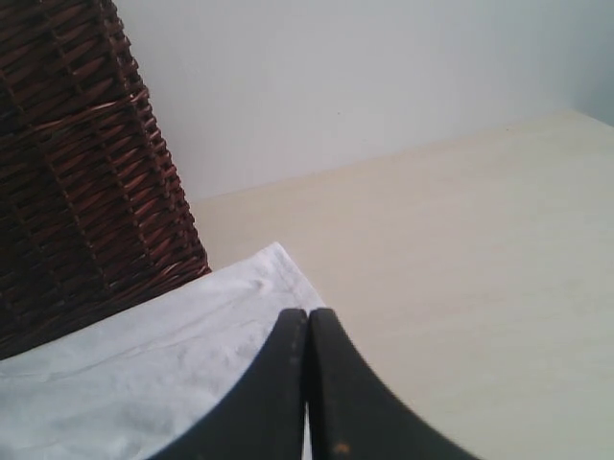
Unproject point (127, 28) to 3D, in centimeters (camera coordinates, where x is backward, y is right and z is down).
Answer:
(-55.0, -20.5, -20.6)

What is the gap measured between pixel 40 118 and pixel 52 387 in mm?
216

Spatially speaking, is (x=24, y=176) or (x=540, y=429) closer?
(x=540, y=429)

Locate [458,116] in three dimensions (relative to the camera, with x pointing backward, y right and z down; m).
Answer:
(-0.655, 0.211, -0.125)

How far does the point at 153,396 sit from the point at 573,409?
293mm

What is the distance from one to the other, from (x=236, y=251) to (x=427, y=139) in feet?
1.04

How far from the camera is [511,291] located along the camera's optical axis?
0.40 metres

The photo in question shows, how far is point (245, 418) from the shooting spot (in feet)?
0.23

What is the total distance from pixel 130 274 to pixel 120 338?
58 millimetres

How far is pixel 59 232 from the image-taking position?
40.1cm

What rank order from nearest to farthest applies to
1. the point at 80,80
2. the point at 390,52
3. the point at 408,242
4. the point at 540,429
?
the point at 540,429
the point at 80,80
the point at 408,242
the point at 390,52

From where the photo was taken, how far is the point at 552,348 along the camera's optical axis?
1.122 ft

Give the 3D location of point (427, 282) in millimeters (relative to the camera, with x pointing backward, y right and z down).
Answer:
(-430, 111, 69)

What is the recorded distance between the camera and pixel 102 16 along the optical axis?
14.11 inches

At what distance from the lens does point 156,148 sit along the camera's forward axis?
41.4 centimetres

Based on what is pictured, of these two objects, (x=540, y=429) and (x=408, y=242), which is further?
(x=408, y=242)

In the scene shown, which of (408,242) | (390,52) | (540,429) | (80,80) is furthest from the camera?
(390,52)

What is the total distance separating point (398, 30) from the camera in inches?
23.10

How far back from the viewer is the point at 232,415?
0.07 m

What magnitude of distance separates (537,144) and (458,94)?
4.71 inches

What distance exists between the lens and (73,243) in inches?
16.17

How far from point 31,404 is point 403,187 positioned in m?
0.44

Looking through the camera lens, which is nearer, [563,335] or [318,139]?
[563,335]
